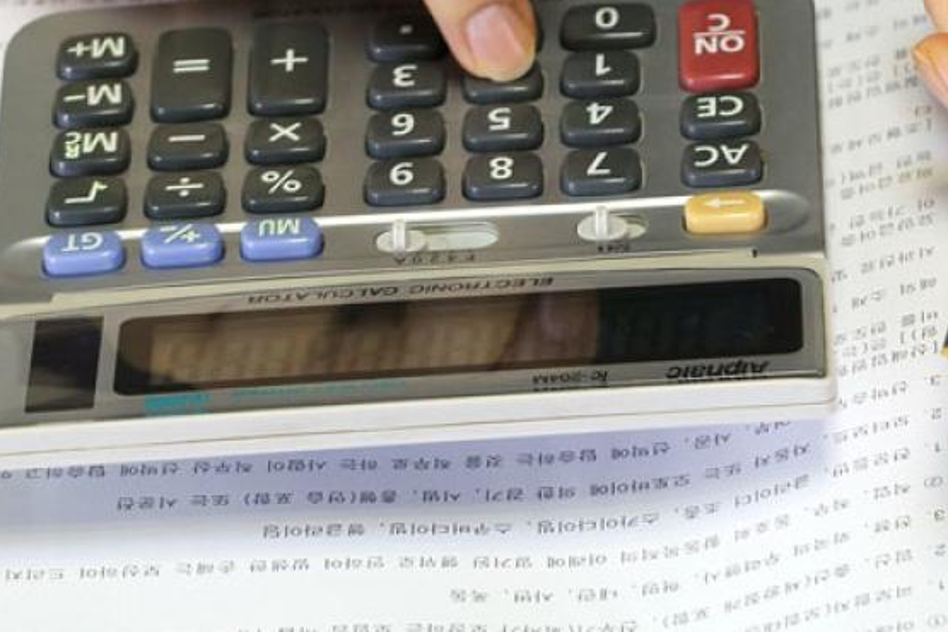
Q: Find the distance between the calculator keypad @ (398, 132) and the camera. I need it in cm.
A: 51cm.
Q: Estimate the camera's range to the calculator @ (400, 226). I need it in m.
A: 0.50m.
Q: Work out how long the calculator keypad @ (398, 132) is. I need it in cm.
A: 13cm.
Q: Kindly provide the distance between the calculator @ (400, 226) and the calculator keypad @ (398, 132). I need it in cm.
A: 2cm.
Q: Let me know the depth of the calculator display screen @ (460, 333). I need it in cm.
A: 48cm.
